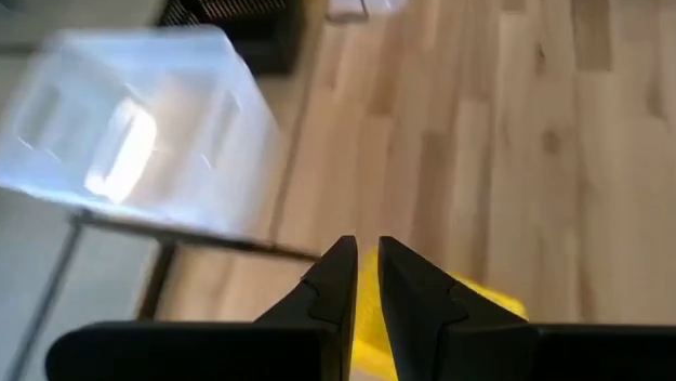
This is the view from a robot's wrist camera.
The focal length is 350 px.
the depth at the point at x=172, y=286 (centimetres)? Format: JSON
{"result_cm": 48}

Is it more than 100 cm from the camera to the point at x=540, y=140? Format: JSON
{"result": false}

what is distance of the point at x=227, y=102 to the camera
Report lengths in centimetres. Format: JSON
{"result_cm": 25}

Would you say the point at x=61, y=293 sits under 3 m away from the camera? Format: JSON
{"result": true}

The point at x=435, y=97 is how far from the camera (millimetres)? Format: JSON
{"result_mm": 479}

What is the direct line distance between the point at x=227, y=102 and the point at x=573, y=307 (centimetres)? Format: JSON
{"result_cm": 39}

